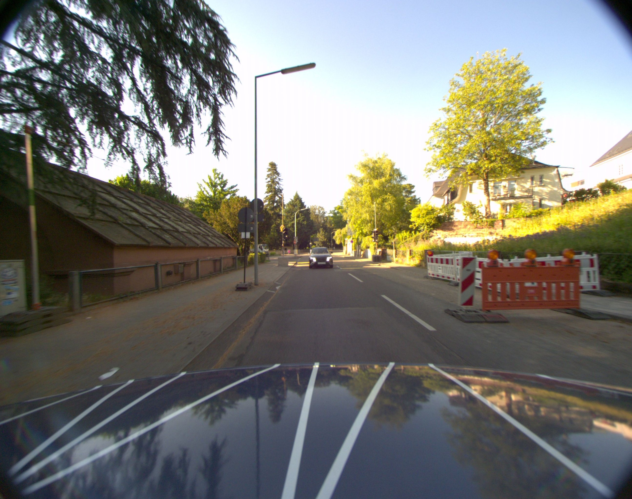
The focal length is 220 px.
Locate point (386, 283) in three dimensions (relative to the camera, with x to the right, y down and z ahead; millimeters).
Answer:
(3302, 1491, 10581)

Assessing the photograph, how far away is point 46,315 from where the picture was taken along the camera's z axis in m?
4.37

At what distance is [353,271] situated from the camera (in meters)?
16.4

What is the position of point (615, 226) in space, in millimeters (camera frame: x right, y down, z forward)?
(13583, -1177, 10118)

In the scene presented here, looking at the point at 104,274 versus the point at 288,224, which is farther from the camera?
the point at 288,224

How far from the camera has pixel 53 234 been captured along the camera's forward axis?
6.71 metres

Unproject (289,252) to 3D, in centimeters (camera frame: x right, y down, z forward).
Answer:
(-804, 6, 6346)

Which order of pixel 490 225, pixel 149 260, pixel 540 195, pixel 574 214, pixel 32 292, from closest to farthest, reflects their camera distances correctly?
pixel 32 292
pixel 149 260
pixel 574 214
pixel 490 225
pixel 540 195

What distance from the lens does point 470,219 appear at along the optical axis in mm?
25263

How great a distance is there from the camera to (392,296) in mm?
7731

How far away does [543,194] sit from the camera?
88.8 ft

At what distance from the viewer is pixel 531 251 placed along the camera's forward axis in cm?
843

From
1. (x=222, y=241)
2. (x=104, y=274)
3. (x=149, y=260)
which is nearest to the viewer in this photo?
(x=104, y=274)

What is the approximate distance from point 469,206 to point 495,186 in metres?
7.73

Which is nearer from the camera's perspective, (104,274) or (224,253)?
(104,274)

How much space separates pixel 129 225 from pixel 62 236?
2291 mm

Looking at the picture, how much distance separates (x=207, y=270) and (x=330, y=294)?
9.29 m

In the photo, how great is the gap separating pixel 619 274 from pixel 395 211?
24.2 m

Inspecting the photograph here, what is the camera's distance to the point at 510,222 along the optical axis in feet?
76.4

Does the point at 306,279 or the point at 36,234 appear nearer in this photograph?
the point at 36,234

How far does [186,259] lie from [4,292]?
7450mm

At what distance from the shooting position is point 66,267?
6781 mm

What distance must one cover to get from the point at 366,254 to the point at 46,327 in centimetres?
2969
